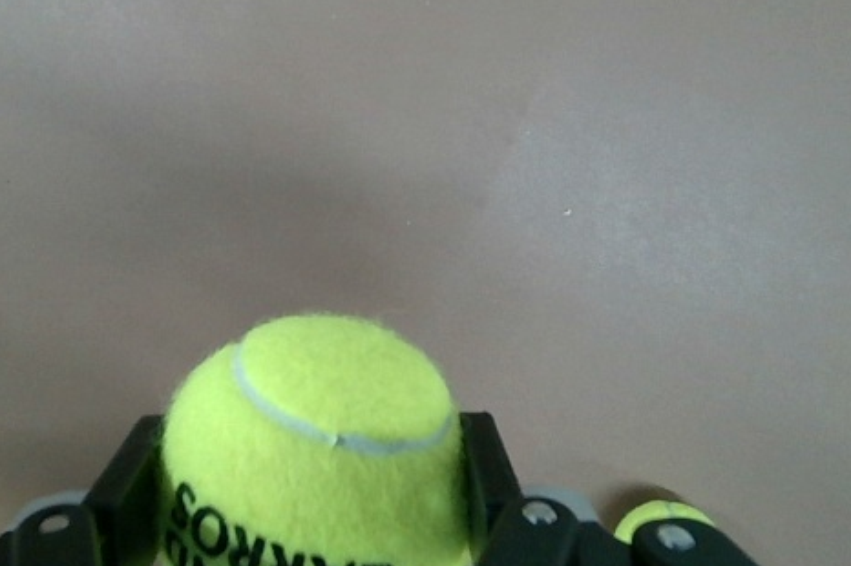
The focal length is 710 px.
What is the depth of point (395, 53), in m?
0.493
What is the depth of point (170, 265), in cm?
51.7
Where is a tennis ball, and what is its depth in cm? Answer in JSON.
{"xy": [315, 506], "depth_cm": 11.5}
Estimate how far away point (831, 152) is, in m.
0.450
